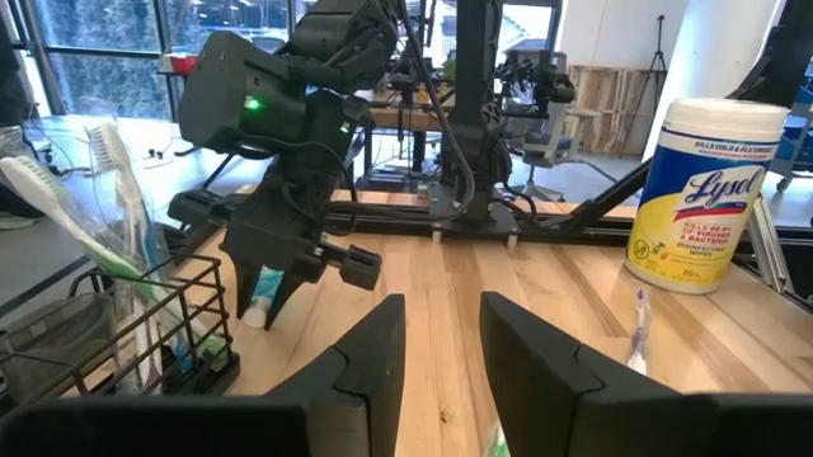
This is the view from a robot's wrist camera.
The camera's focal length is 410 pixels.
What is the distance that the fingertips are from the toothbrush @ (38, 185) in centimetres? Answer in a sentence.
It's 23.9 centimetres.
